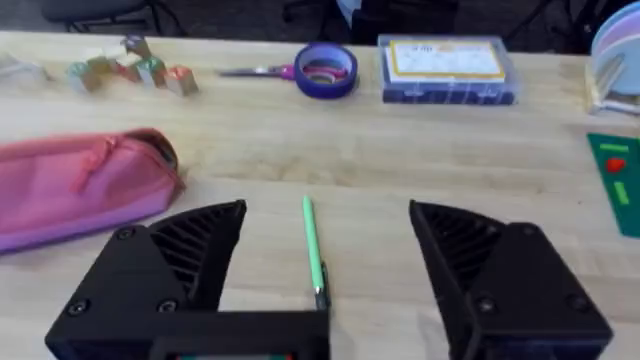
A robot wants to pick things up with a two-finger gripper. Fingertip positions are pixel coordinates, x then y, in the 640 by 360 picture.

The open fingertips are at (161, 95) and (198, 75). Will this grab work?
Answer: Yes

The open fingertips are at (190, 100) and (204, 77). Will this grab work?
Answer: No

